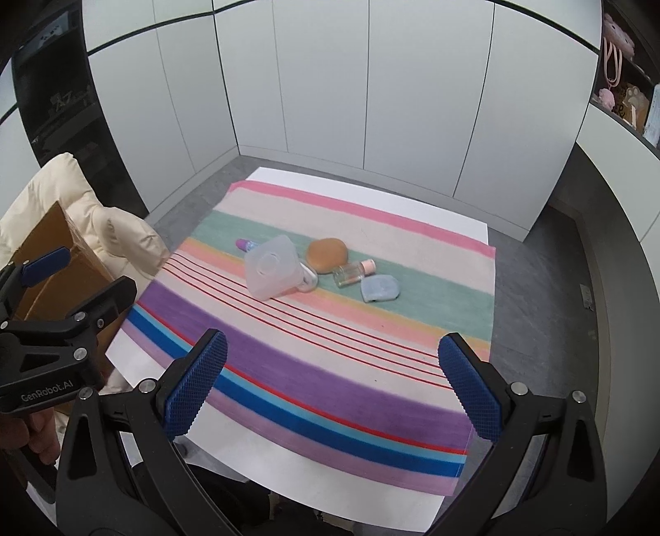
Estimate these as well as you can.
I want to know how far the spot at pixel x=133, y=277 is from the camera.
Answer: 43.9 cm
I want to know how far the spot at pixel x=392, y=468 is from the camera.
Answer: 21.0 cm
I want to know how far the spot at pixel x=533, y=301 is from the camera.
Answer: 81.5 cm
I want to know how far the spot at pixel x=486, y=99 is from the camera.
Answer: 68.3 cm
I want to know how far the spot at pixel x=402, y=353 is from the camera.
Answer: 30.2 cm
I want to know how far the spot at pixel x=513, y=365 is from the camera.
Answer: 66.8 cm
